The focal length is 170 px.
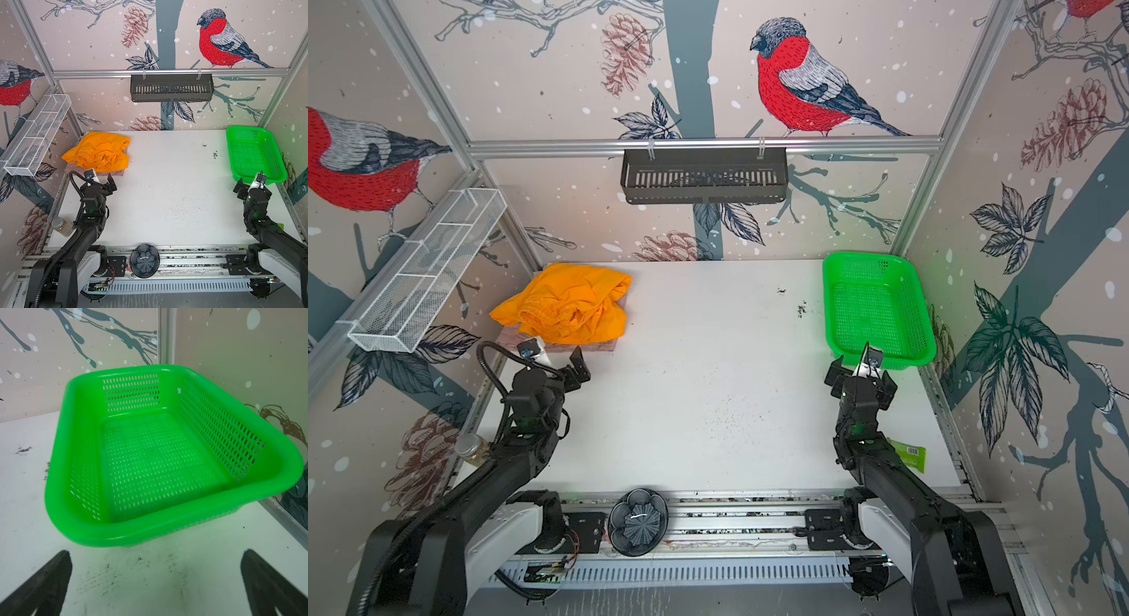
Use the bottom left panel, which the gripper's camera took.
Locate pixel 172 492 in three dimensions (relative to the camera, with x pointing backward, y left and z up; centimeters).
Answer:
(-26.7, -2.8, -4.3)

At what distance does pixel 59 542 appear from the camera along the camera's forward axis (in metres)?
0.222

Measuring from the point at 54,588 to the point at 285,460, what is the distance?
22.0cm

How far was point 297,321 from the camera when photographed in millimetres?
200

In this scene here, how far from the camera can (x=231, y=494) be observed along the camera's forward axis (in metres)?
0.149

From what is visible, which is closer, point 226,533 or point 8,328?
point 226,533

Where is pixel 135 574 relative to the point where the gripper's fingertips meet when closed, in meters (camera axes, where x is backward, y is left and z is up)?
(-0.100, 0.021, -0.069)

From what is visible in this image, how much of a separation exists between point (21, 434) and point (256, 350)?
1.590ft

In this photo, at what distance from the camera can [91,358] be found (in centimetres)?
44.6

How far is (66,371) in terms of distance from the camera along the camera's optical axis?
0.442 metres

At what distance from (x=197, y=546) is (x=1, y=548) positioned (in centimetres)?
24.2

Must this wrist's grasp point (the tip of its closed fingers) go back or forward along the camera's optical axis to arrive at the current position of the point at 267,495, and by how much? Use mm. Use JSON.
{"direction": "forward", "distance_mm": 59}

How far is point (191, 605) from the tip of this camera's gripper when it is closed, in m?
0.122

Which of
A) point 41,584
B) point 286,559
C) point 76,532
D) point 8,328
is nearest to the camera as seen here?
point 41,584

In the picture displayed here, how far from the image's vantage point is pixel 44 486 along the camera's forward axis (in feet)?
0.936

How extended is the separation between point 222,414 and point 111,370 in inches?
10.21

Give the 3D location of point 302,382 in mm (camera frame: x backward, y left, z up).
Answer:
(-214, -188, 95)

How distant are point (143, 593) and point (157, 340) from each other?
53.6 centimetres

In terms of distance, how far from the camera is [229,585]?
18.5 cm

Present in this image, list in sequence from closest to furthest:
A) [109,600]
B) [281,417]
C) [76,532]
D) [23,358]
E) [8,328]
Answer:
[76,532] → [109,600] → [281,417] → [8,328] → [23,358]

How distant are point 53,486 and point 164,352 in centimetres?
46.8

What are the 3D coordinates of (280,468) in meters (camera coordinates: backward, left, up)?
(-0.182, -0.135, -0.007)

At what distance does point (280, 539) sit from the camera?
0.217 m

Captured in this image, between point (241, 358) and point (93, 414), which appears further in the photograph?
point (93, 414)

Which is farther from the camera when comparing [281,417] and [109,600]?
[281,417]

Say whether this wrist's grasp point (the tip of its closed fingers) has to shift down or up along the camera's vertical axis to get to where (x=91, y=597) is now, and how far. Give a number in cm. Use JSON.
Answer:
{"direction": "down", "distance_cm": 8.2}

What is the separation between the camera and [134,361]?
0.488 metres
